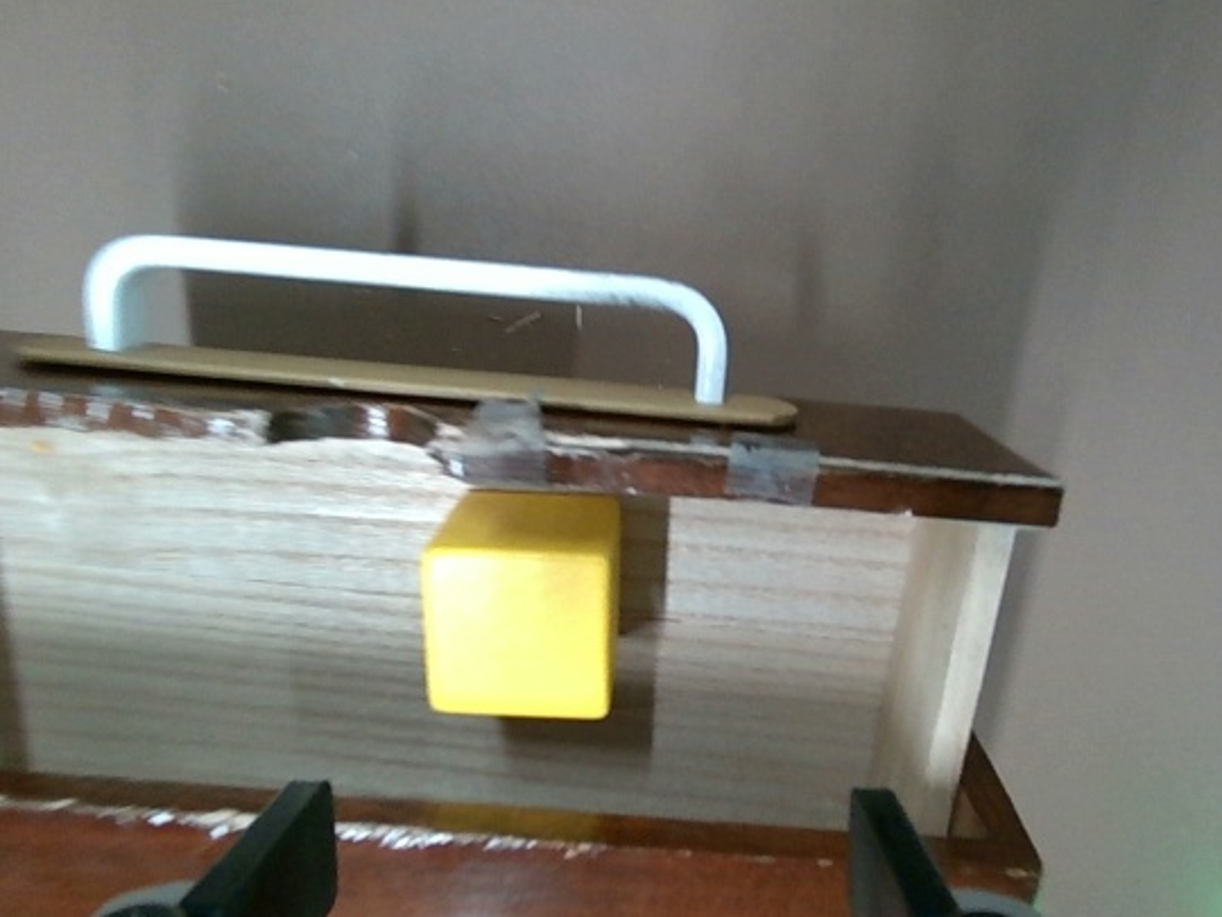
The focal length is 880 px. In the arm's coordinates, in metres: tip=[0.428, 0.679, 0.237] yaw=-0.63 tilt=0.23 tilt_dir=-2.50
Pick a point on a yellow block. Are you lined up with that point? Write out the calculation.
Yellow block: pixel (519, 567)
Spot straight below the gripper: (643, 554)
Error right in the picture ~ -0.028 m
Error up in the picture ~ 0.017 m
Picture right, in the arm's axes = (cos(yaw), sin(yaw)) = (cos(-0.63), sin(-0.63)) = (0.808, -0.589)
Picture up, in the arm's axes = (-sin(yaw), cos(yaw)) = (0.589, 0.808)
Move = error right * picture right + error up * picture up = -0.028 * (0.808, -0.589) + 0.017 * (0.589, 0.808) = (-0.013, 0.030) m
New position = tip + move = (0.428, 0.679) + (-0.013, 0.030) = (0.415, 0.709) m
Distance to move = sqrt((-0.013)**2 + 0.030**2) = 0.033 m
Lined up (within 0.02 m)? 0.033 >= 0.02, so no
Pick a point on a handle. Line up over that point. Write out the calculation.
Handle: pixel (116, 270)
Spot straight below the gripper: (643, 554)
Error right in the picture ~ -0.132 m
Error up in the picture ~ 0.092 m
Picture right, in the arm's axes = (cos(yaw), sin(yaw)) = (cos(-0.63), sin(-0.63)) = (0.808, -0.589)
Picture up, in the arm's axes = (-sin(yaw), cos(yaw)) = (0.589, 0.808)
Move = error right * picture right + error up * picture up = -0.132 * (0.808, -0.589) + 0.092 * (0.589, 0.808) = (-0.052, 0.152) m
New position = tip + move = (0.428, 0.679) + (-0.052, 0.152) = (0.376, 0.831) m
Distance to move = sqrt((-0.052)**2 + 0.152**2) = 0.161 m
Lined up before moving (within 0.02 m)? 0.161 >= 0.02, so no
